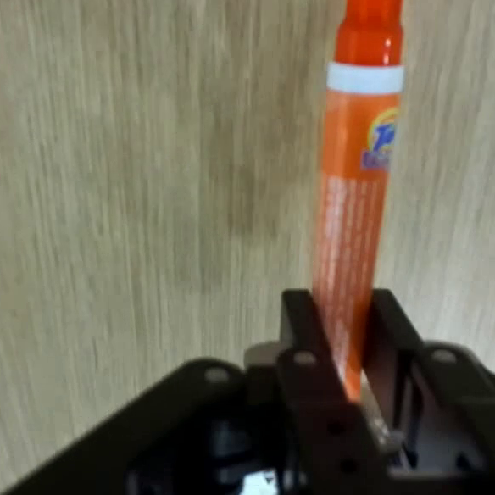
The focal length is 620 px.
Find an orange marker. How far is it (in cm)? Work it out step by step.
Pixel: (366, 67)
Endpoints: (320, 170), (386, 178)
Size in pixels = √((386 − 320)² + (178 − 170)²) = 66 px
Real size ≈ 1.5 cm
Distance = focal length × real size ÷ size in pixels = 620 × 1.5 ÷ 66 = 14.1 cm
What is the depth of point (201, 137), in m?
0.179
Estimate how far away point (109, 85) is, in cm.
17.1
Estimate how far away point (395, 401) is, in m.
0.144
